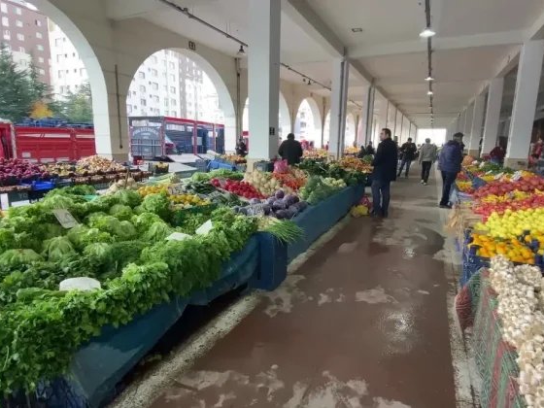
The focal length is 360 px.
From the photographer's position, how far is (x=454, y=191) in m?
7.88

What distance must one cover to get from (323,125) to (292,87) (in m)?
5.12

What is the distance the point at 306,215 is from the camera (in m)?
4.99

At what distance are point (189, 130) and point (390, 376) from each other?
661 inches

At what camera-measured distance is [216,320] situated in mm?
3370

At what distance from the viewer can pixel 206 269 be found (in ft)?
9.19

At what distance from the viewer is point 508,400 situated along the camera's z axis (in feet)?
5.08

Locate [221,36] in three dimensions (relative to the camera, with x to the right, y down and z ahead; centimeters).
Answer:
(-163, -548, 1193)

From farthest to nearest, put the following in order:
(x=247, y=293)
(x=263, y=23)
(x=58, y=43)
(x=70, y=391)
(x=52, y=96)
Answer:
(x=58, y=43)
(x=52, y=96)
(x=263, y=23)
(x=247, y=293)
(x=70, y=391)

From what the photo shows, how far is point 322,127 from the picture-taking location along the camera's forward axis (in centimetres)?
2626

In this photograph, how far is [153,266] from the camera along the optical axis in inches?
92.1

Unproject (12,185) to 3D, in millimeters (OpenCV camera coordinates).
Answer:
(-4299, -313, 6108)

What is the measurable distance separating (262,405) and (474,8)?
9.59 m

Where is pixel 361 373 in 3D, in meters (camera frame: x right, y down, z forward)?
(0.65, 1.23, 2.62)

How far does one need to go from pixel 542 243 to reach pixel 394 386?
1880 millimetres

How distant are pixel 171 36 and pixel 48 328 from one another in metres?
11.9

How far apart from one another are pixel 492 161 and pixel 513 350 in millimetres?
13095

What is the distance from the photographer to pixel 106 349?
208 cm

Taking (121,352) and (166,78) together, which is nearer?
(121,352)

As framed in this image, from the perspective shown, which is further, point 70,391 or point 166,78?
point 166,78

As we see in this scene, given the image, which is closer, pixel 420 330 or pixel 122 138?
pixel 420 330

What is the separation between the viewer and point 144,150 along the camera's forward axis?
53.1 ft

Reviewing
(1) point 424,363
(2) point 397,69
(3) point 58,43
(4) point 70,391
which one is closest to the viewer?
(4) point 70,391
